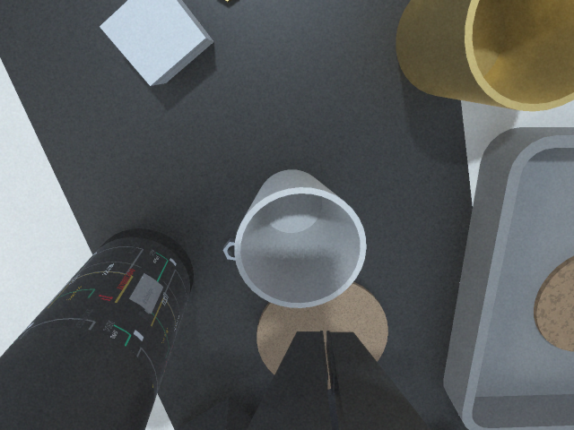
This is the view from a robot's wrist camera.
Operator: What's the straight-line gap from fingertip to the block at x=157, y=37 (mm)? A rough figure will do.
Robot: 165 millimeters away.
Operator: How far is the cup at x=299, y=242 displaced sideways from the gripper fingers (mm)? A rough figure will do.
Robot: It comes to 6 millimeters to the left.
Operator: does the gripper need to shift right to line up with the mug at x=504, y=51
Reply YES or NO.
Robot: YES
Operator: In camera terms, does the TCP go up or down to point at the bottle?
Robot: Down in the wrist-cam view.
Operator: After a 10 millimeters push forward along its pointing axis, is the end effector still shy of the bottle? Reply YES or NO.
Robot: YES
